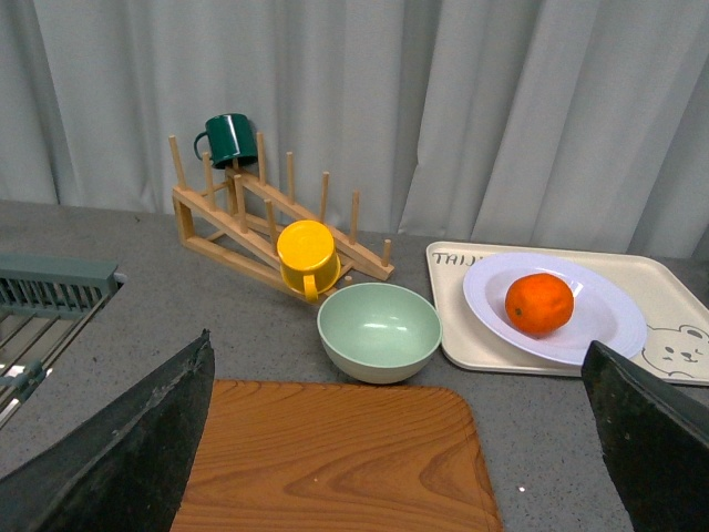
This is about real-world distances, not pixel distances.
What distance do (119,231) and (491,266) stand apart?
60.4cm

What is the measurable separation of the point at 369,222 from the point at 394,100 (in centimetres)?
20.2

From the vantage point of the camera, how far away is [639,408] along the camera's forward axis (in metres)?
0.08

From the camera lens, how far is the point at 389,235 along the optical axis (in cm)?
75.9

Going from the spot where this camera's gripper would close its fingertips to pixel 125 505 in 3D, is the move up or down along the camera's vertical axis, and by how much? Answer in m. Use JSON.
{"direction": "down", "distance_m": 0.018}

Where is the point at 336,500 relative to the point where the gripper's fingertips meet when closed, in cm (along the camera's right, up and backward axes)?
(-2.5, -16.8, -25.9)

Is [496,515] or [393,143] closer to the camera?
[496,515]

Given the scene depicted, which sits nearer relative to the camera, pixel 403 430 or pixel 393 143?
pixel 403 430

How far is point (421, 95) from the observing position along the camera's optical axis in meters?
0.65

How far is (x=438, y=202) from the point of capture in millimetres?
723

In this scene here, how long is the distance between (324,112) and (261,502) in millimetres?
529

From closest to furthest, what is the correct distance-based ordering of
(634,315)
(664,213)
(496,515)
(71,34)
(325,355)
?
(496,515), (325,355), (634,315), (71,34), (664,213)

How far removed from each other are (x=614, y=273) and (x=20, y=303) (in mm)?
913

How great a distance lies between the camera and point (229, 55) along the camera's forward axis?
2.127 feet

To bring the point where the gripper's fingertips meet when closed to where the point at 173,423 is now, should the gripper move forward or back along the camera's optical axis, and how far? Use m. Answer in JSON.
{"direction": "back", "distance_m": 0.022}

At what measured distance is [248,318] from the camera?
22.13 inches

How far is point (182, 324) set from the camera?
549mm

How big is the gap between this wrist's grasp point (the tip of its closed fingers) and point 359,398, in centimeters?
36.4

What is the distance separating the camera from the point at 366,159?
687 millimetres

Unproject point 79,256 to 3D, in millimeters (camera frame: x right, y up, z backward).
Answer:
(-420, 25, -670)

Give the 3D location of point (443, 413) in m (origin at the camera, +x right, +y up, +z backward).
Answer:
(0.089, -0.140, -0.440)

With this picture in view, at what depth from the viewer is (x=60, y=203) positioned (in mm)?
815

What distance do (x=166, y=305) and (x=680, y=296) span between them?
74.1 cm

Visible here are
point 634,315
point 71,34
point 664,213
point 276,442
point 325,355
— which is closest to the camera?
point 276,442

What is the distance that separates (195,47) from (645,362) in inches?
29.11

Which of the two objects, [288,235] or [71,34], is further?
[71,34]

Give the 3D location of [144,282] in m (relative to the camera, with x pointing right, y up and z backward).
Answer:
(-0.295, -0.012, -0.621)
